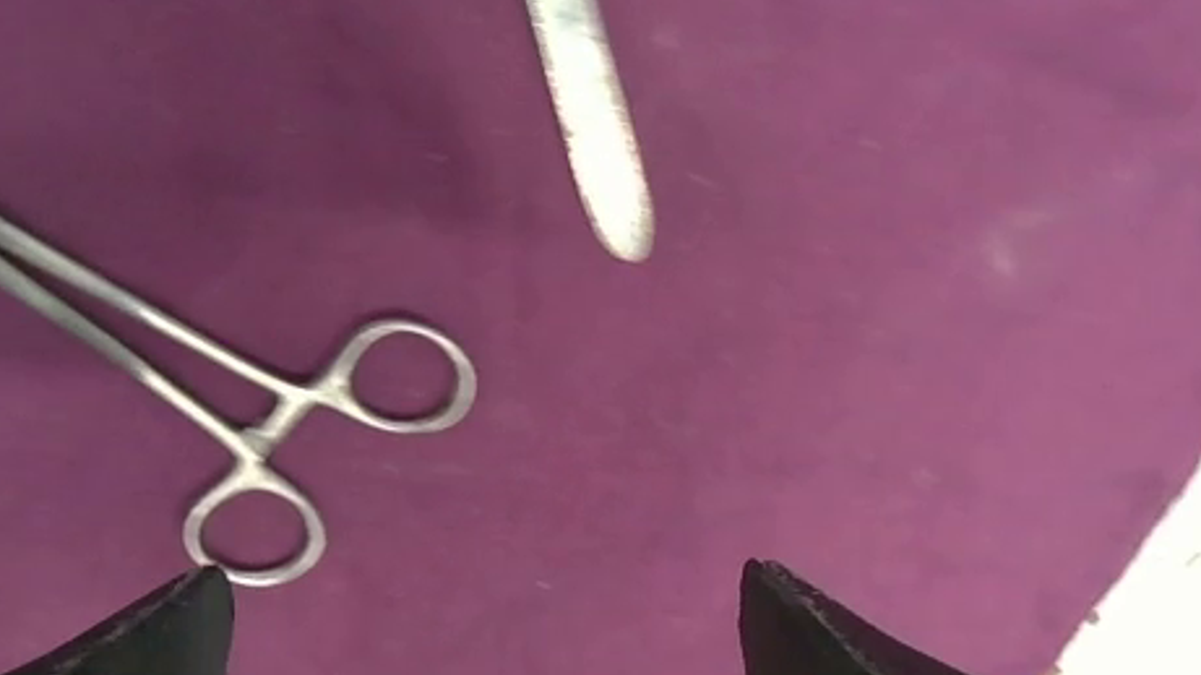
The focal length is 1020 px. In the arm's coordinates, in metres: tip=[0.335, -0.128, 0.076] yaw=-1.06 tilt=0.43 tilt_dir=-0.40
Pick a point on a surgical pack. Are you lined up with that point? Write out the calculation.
Surgical pack: at (918, 118)
Spot straight below the gripper: (389, 370)
Error right in the image: about 0.114 m
Error up in the image: about 0.038 m
Image right, in the arm's axes = (cos(yaw), sin(yaw)) = (cos(-1.06), sin(-1.06)) = (0.489, -0.872)
Image up, in the arm's axes = (-sin(yaw), cos(yaw)) = (0.872, 0.489)
Move = error right * image right + error up * image up = 0.114 * (0.489, -0.872) + 0.038 * (0.872, 0.489) = (0.089, -0.081) m
New position = tip + move = (0.335, -0.128) + (0.089, -0.081) = (0.424, -0.209) m
Length of the move = sqrt(0.089^2 + (-0.081)^2) = 0.120 m
Lined up (within 0.02 m)? 0.120 >= 0.02, so no
